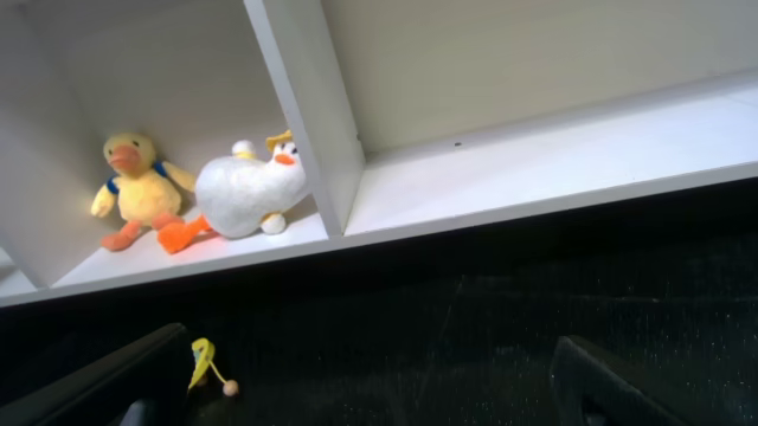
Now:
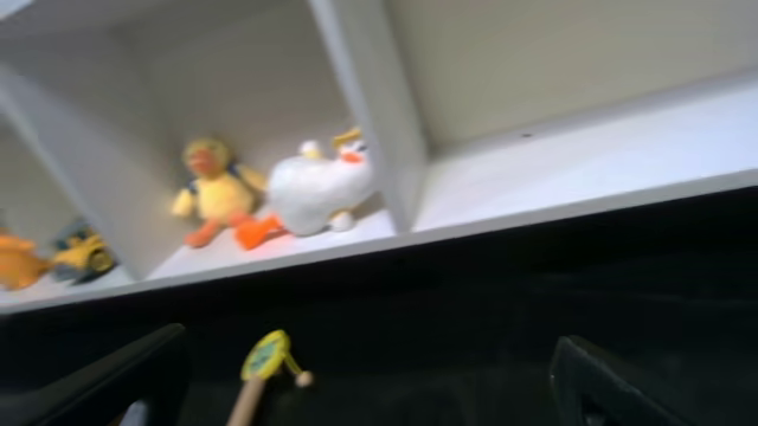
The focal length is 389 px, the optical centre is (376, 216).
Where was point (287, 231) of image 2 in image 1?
[216, 233]
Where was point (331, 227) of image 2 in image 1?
[262, 230]
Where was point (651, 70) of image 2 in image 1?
[569, 89]
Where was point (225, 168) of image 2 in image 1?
[150, 166]
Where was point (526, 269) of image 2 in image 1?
[455, 272]
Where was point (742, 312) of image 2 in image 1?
[636, 310]
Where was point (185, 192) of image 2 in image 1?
[104, 190]
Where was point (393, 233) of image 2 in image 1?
[325, 237]
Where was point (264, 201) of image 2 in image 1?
[193, 202]
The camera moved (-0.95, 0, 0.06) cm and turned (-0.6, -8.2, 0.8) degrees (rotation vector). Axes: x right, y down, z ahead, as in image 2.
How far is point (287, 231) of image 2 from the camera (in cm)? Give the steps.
In image 1: (216, 233)
Lens distortion: small
With the camera's turn undone = (216, 233) rotated by (0.6, 8.2, -0.8) degrees = (278, 230)
Shift in x = 278 - 287 = -9 px, too small to triangulate
Depth: about 40.3 cm
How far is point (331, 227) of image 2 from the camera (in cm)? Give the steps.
In image 1: (262, 230)
Lens distortion: small
With the camera's turn undone = (262, 230) rotated by (0.6, 8.2, -0.8) degrees = (321, 227)
Shift in x = 321 - 331 = -10 px
Pixels from centre = 321 - 376 = -55 px
Depth = (focal length * move right - pixels from centre * move ahead) / shift = (389 * (-0.95) - (-55) * 0.06) / (-10) = (-369.55 - (-3.3)) / (-10) = -366.25 / (-10) = 36.6 cm
